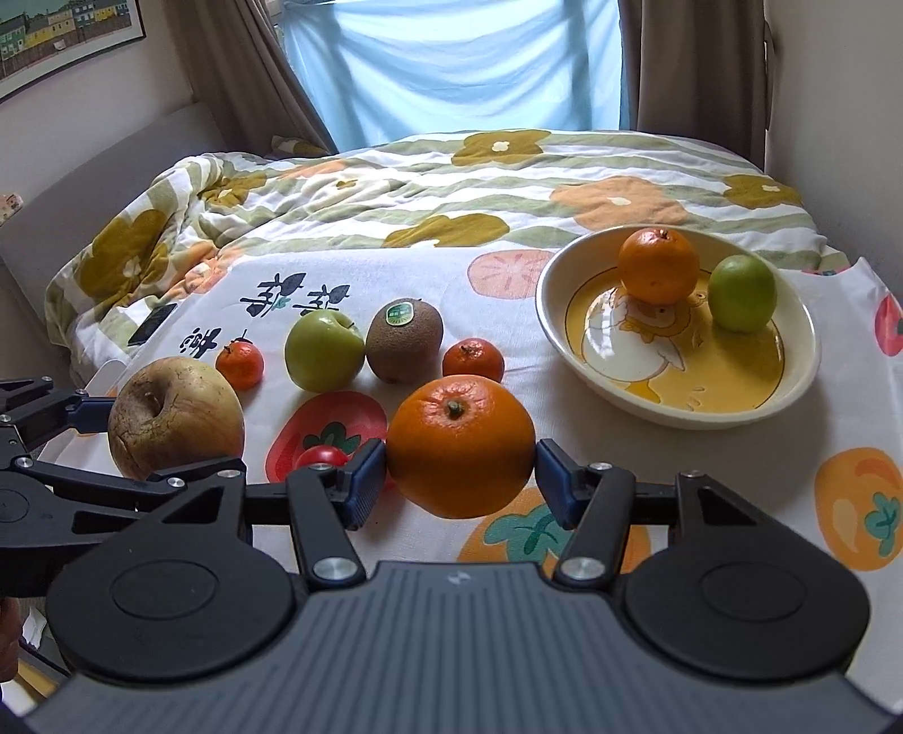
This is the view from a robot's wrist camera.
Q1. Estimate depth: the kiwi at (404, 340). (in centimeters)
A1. The camera is 25.7 cm from the kiwi at (404, 340).

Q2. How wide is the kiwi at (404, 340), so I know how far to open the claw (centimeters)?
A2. 4.8 cm or so.

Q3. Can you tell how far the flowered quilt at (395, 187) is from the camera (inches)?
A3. 40.5 in, roughly.

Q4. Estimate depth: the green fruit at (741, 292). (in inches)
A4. It's roughly 8.9 in from the lens.

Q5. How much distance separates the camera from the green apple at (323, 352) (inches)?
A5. It's 9.9 in away.

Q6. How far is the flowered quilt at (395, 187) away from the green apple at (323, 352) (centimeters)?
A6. The distance is about 88.6 cm.

